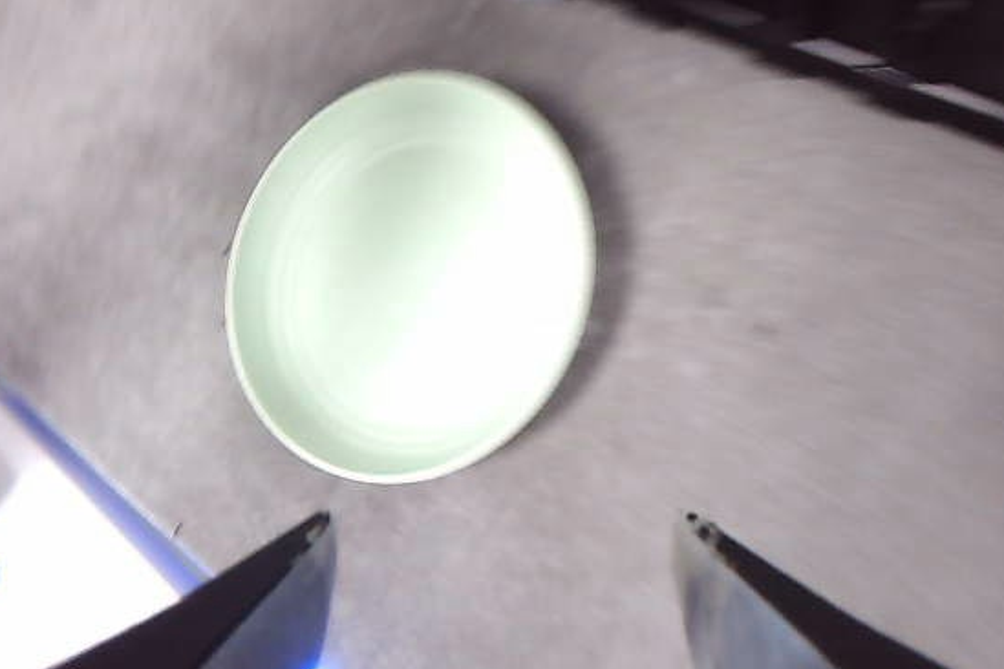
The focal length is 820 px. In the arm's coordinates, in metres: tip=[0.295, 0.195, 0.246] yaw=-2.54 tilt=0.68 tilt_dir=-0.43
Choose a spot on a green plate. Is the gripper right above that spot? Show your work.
Green plate: at (410, 271)
Going straight down, the gripper lands at: (727, 540)
Error right in the picture ≈ -0.151 m
Error up in the picture ≈ 0.132 m
Picture right, in the arm's axes = (cos(yaw), sin(yaw)) = (cos(-2.54), sin(-2.54)) = (-0.824, -0.566)
Picture up, in the arm's axes = (-sin(yaw), cos(yaw)) = (0.566, -0.824)
Move = error right × picture right + error up × picture up = -0.151 × (-0.824, -0.566) + 0.132 × (0.566, -0.824) = (0.199, -0.023) m
Target = tip + move = (0.295, 0.195) + (0.199, -0.023) = (0.494, 0.172) m
Length of the move = √(0.199² + (-0.023)²) = 0.200 m
Lined up (within 0.02 m)? 0.200 ≥ 0.02, so no
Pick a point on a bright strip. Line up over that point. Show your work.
Bright strip: at (86, 562)
Going straight down, the gripper lands at: (727, 540)
Error right in the picture ≈ -0.364 m
Error up in the picture ≈ -0.016 m
Picture right, in the arm's axes = (cos(yaw), sin(yaw)) = (cos(-2.54), sin(-2.54)) = (-0.824, -0.566)
Picture up, in the arm's axes = (-sin(yaw), cos(yaw)) = (0.566, -0.824)
Move = error right × picture right + error up × picture up = -0.364 × (-0.824, -0.566) + (-0.016) × (0.566, -0.824) = (0.291, 0.219) m
Target = tip + move = (0.295, 0.195) + (0.291, 0.219) = (0.586, 0.414) m
Length of the move = √(0.291² + 0.219²) = 0.364 m
Lined up before moving (within 0.02 m)? 0.364 ≥ 0.02, so no
